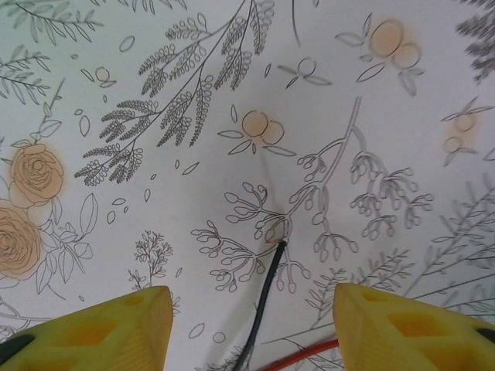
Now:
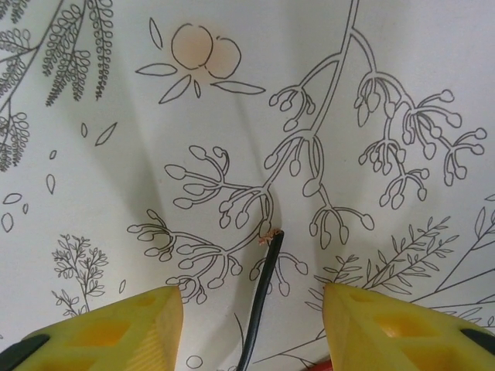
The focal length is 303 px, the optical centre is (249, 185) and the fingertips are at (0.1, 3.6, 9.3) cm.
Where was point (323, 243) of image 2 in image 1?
[322, 257]
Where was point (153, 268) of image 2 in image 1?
[203, 262]
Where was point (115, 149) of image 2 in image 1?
[194, 178]
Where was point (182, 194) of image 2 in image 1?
[233, 213]
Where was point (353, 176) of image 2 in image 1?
[346, 215]
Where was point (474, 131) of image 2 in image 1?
[425, 195]
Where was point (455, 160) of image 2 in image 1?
[413, 212]
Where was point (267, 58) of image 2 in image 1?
[300, 136]
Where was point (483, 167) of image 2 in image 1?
[431, 219]
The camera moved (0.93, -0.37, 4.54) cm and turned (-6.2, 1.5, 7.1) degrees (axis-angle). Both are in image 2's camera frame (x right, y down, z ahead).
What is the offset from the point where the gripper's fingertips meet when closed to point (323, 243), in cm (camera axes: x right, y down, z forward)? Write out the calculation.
In image 1: (322, 257)
Lens distortion: small
Corrected for the turn = (322, 257) rotated by (6.2, -1.5, -7.1) degrees = (319, 214)
Parallax in y = 214 - 243 = -29 px
Pixels from centre = 214 - 185 = 29 px
Depth = (focal length * move down - pixels from centre * move ahead) / parallax = (303 * (-0.37) - 29 * 4.54) / (-29) = (-112.11 - 131.66) / (-29) = -243.77 / (-29) = 8.4 cm
Right of the camera = (x - centre x) * depth / focal length = (323 - 249) * 8.4 / 303 = 2.1 cm
Down from the camera = (y - centre y) * depth / focal length = (243 - 185) * 8.4 / 303 = 1.6 cm
Offset = (right, down, depth) - fingertips = (2.1, 1.6, 8.4) - (0.1, 3.6, 9.3) = (2.0, -2.0, -0.9) cm
Is that point where the fingertips would close? no
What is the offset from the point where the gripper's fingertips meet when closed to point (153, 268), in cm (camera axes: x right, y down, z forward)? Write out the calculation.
In image 1: (203, 262)
Lens distortion: small
Corrected for the turn = (203, 262) rotated by (6.2, -1.5, -7.1) degrees = (204, 234)
Parallax in x = 204 - 153 = 51 px
Pixels from centre = 204 - 249 = -45 px
Depth = (focal length * move right - pixels from centre * move ahead) / parallax = (303 * 0.93 - (-45) * 4.54) / 51 = (281.79 - (-204.3)) / 51 = 486.09 / 51 = 9.5 cm
Right of the camera = (x - centre x) * depth / focal length = (153 - 249) * 9.5 / 303 = -3.0 cm
Down from the camera = (y - centre y) * depth / focal length = (268 - 185) * 9.5 / 303 = 2.6 cm
Offset = (right, down, depth) - fingertips = (-3.0, 2.6, 9.5) - (0.1, 3.6, 9.3) = (-3.1, -1.0, 0.2) cm
Is that point where the fingertips would close? maybe
